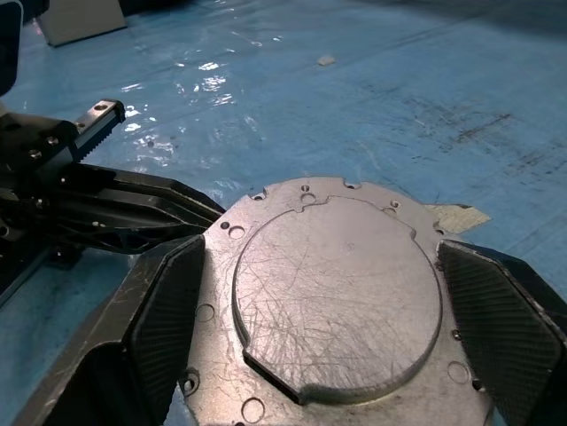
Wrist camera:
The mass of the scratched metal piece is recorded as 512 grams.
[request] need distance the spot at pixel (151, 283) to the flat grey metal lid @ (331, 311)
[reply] Close to 4.2 centimeters.
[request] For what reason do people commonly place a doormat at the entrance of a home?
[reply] A doormat allows people to wipe dirt and moisture from their shoes before entering.
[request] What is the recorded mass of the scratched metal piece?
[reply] 512 grams
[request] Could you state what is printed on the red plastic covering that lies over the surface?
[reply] The covering is blue, not red.
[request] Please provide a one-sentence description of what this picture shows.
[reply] A scratched metal plate with a raised, roughly circular centre sits between two black ribbed gripper fingers, with black mechanical parts to the left and a blue covered surface beneath.
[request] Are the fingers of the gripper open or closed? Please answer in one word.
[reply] Open
